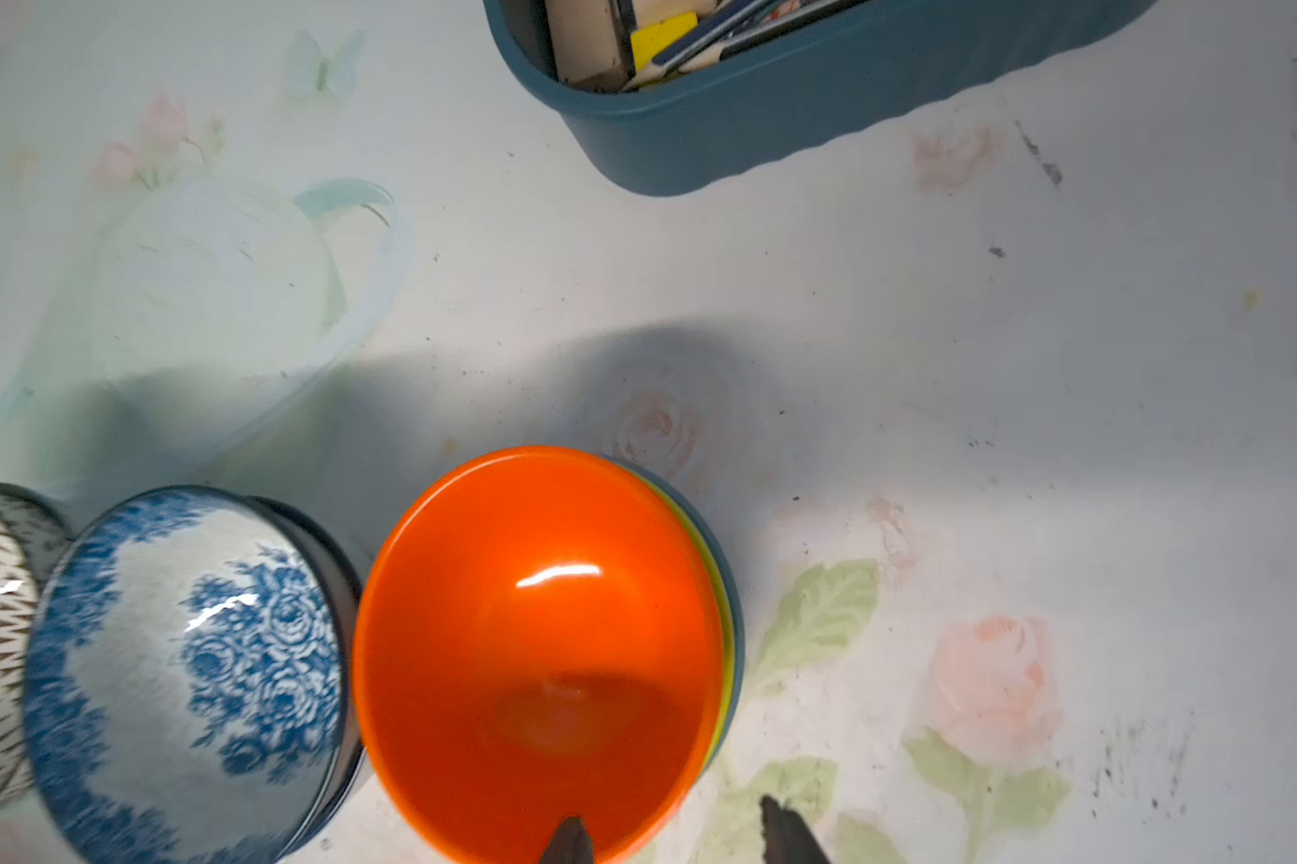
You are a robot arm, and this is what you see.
Tell me if the orange bowl would slide into a 20 centimetres opening without touching the sides. (Y/N)
Answer: Y.
So how far away from us is the orange bowl in this picture? Measure in centimetres.
Answer: 19.5
